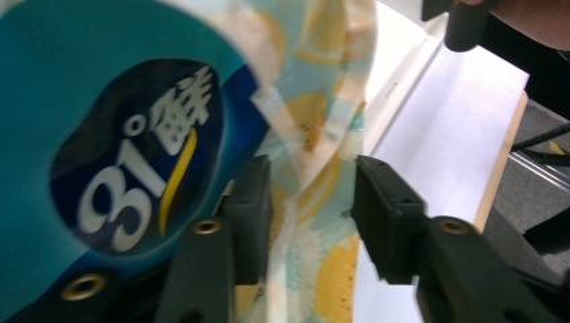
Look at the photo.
1. What distance separates pixel [429, 276] from the camera?
6.8 centimetres
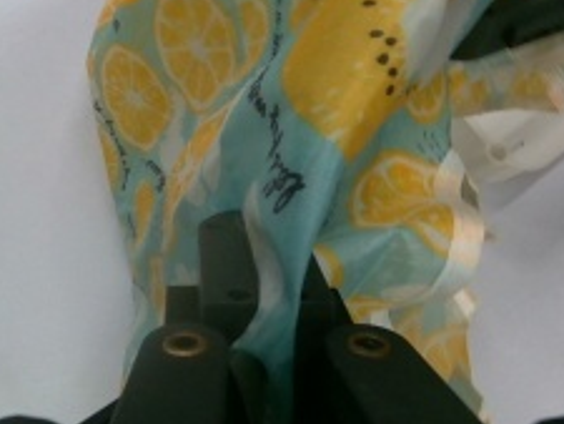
2. What distance separates the fabric at [261, 174] from the camera?
9.2 centimetres
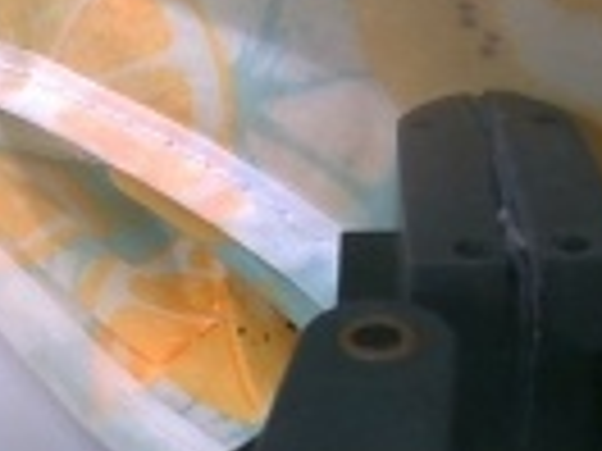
3. What distance separates the cloth bag at [567, 6] from the camera?
9.1 centimetres
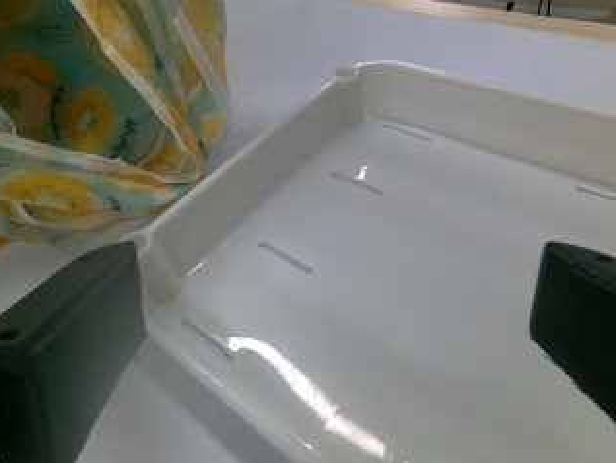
4. What distance separates the tray floor at [469, 290] from the camera?
18.8 centimetres
